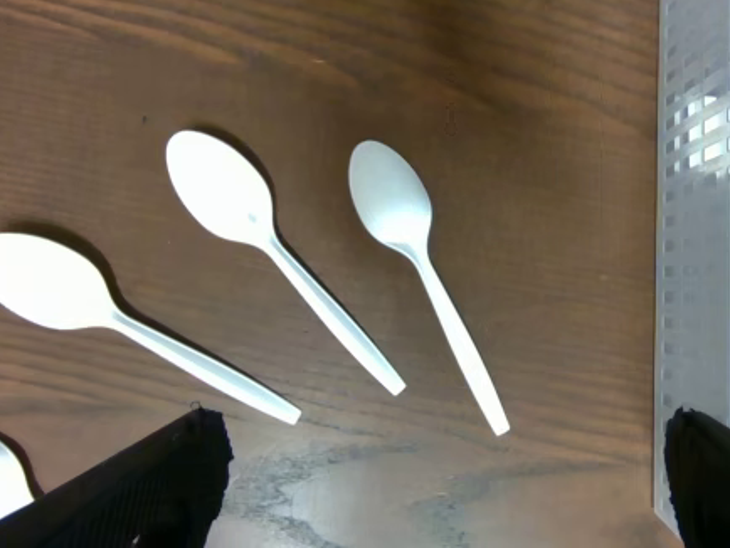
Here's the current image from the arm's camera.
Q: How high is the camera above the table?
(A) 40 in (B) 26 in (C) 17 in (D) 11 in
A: (D)
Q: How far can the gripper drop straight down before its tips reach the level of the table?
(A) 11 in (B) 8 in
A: (B)
